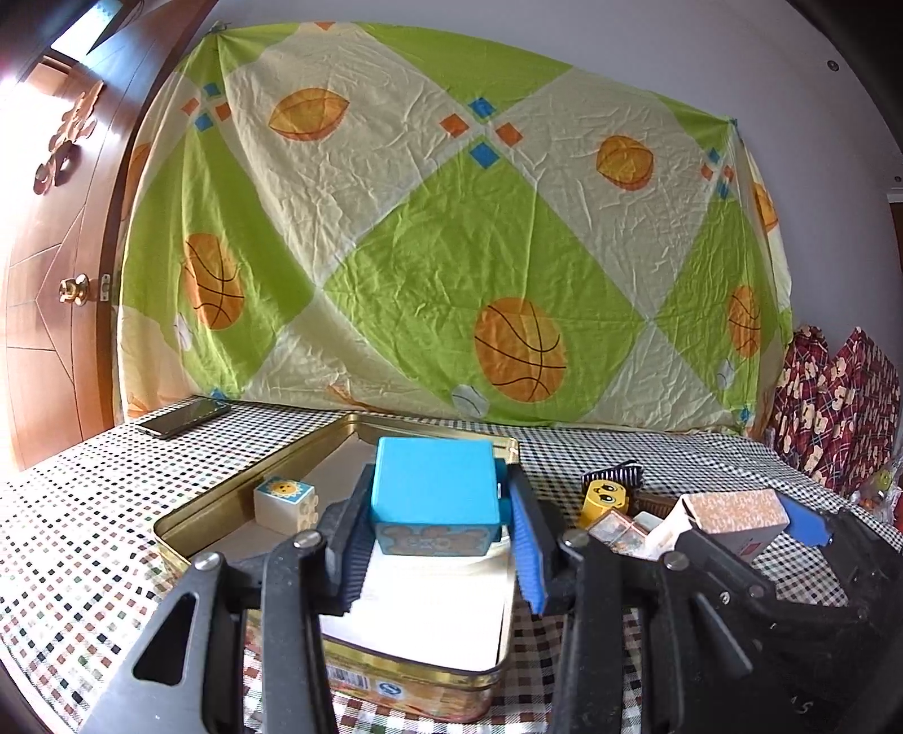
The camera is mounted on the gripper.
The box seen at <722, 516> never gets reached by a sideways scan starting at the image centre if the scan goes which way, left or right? left
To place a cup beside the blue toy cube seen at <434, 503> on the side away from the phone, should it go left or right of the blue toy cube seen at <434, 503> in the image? right
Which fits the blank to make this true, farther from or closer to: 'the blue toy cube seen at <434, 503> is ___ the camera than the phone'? closer to
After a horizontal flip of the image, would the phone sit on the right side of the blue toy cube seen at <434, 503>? yes
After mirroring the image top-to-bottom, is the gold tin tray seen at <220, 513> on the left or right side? left
